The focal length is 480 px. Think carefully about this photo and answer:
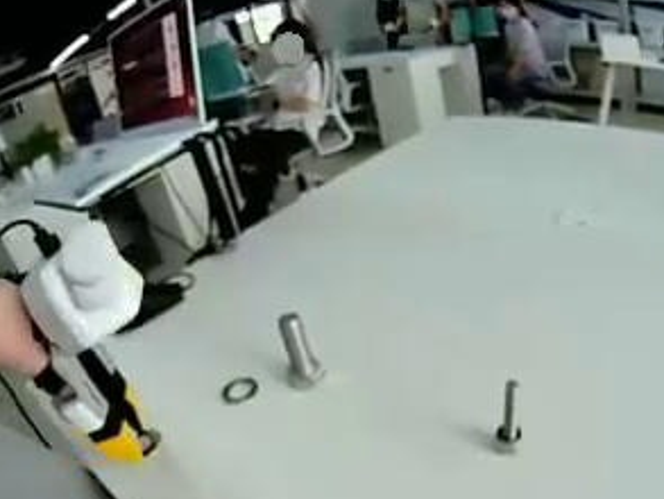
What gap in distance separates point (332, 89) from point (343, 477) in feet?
9.30

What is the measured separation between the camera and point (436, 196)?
747 mm

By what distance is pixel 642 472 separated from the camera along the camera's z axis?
0.814ft

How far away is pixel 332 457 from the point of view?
328 millimetres

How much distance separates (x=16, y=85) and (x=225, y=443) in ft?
17.64

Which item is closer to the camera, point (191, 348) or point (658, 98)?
point (191, 348)

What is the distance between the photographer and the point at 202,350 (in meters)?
0.49

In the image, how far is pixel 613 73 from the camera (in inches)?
98.10

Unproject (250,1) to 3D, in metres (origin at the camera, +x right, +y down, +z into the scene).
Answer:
(-0.811, -2.759, 4.731)

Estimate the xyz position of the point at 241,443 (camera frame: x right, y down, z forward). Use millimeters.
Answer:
(-72, 154, 358)

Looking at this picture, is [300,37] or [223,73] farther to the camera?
[300,37]

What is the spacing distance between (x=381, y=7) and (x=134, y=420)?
16.724ft

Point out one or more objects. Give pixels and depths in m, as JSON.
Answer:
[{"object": "smaller bolt", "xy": [508, 427], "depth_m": 0.289}, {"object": "flat washer", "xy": [241, 393], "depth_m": 0.415}]

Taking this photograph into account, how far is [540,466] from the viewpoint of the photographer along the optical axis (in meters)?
0.28

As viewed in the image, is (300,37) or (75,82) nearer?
(300,37)

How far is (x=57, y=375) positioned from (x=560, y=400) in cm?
37.1

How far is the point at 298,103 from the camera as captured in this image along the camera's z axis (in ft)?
8.92

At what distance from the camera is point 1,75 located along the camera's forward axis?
13.788 ft
